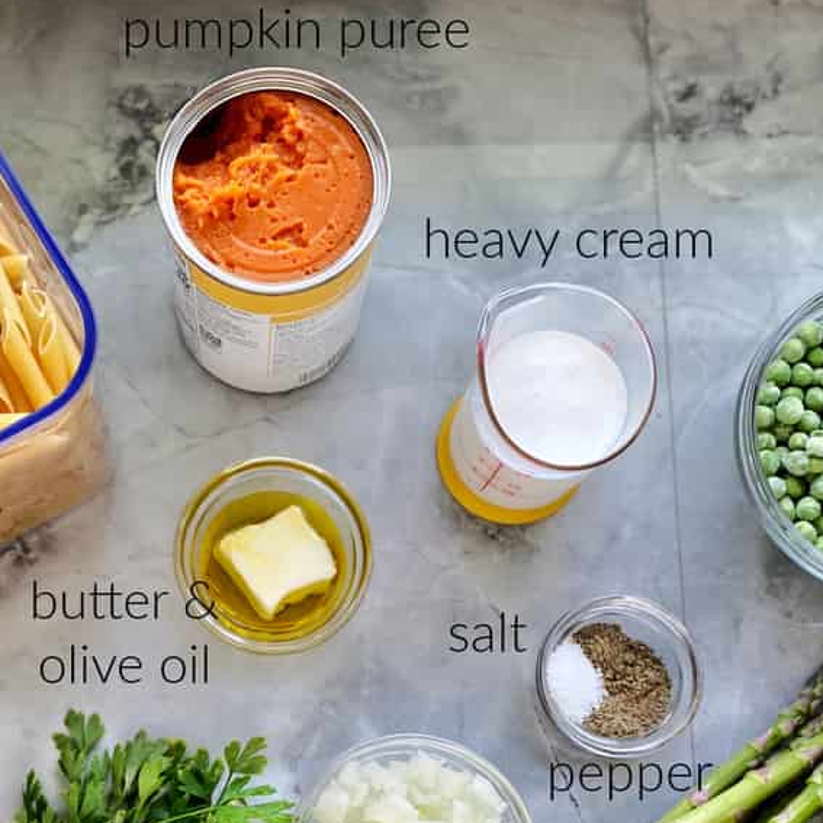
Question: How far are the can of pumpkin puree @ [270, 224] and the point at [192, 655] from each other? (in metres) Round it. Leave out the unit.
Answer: 0.19

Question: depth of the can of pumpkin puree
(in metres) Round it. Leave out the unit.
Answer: 0.66

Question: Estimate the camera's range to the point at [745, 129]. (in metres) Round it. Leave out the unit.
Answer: 0.78

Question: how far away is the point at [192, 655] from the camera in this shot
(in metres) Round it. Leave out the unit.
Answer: 0.77

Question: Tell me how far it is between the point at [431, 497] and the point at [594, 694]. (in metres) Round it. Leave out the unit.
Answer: 0.10

